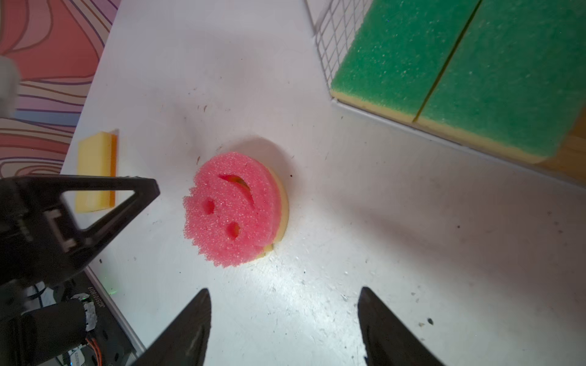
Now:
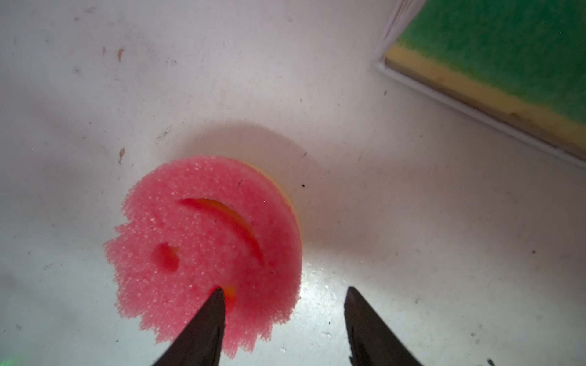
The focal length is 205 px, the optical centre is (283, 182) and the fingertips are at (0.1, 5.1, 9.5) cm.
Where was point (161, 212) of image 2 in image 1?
[210, 180]
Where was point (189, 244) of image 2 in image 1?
[220, 198]
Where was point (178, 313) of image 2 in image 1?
[210, 236]
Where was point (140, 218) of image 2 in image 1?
[200, 183]
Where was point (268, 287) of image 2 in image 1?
[255, 222]
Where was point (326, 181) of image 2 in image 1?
[305, 173]
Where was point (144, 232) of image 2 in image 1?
[201, 191]
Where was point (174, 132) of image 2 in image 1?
[225, 146]
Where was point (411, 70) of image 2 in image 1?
[350, 103]
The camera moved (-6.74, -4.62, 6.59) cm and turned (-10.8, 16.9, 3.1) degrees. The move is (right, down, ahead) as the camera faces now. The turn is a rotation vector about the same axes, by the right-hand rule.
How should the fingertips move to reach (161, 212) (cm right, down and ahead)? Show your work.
Same point in image 1: (210, 180)
Lens distortion: small
With the camera's turn undone = (210, 180) rotated by (10.8, -16.9, -3.1) degrees = (128, 143)
Disparity in y = 143 - 212 = -69 px
Pixels from centre = 143 - 182 = -39 px
Depth = (focal length · move down - pixels from centre · move ahead) / disparity = (205 · (-4.62) - (-39) · 6.59) / (-69) = (-947.1 - (-257.01)) / (-69) = -690.09 / (-69) = 10.0 cm
Right of the camera = (x - centre x) · depth / focal length = (161 - 283) · 10.0 / 205 = -6.0 cm
Down from the camera = (y - centre y) · depth / focal length = (212 - 182) · 10.0 / 205 = 1.5 cm
Offset = (right, down, depth) - fingertips = (-6.0, 1.5, 10.0) - (0.1, 5.1, 9.5) = (-6.1, -3.6, 0.5) cm
If I closed now, would that point be between the fingertips? no
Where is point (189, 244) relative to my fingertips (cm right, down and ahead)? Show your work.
Same point in image 1: (220, 198)
Lens distortion: small
With the camera's turn undone = (220, 198) rotated by (10.8, -16.9, -3.1) degrees = (145, 164)
Disparity in y = 164 - 244 = -80 px
Pixels from centre = 164 - 182 = -18 px
Depth = (focal length · move down - pixels from centre · move ahead) / disparity = (205 · (-4.62) - (-18) · 6.59) / (-80) = (-947.1 - (-118.62)) / (-80) = -828.48 / (-80) = 10.4 cm
Right of the camera ≈ -4.7 cm
Down from the camera ≈ 2.9 cm
Offset = (right, down, depth) - fingertips = (-4.7, 2.9, 10.4) - (0.1, 5.1, 9.5) = (-4.8, -2.2, 0.9) cm
If I closed now, would that point be between the fingertips? no
